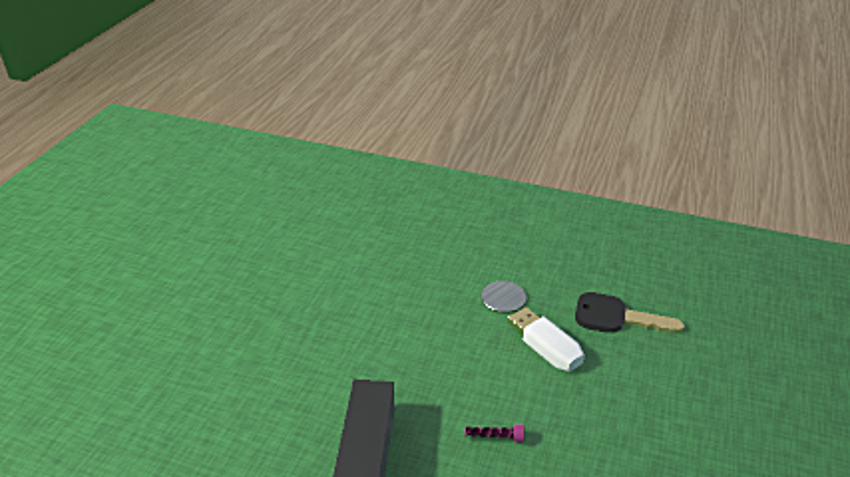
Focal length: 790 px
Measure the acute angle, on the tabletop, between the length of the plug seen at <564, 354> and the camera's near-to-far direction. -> About 38°
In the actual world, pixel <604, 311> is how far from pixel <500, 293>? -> About 0.052 metres
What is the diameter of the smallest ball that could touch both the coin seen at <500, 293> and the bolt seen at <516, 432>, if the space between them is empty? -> About 0.073 metres
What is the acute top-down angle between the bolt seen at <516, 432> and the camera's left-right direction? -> About 2°
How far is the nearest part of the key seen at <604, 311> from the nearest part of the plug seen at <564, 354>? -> About 0.016 metres
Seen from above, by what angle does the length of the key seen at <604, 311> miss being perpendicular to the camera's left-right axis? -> About 74°
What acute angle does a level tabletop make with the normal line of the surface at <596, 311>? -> About 88°
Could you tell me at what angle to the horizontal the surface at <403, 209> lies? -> About 0°
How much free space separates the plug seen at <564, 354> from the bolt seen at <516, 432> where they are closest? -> About 0.040 metres
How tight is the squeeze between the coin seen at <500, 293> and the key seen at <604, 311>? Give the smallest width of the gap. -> About 0.025 metres
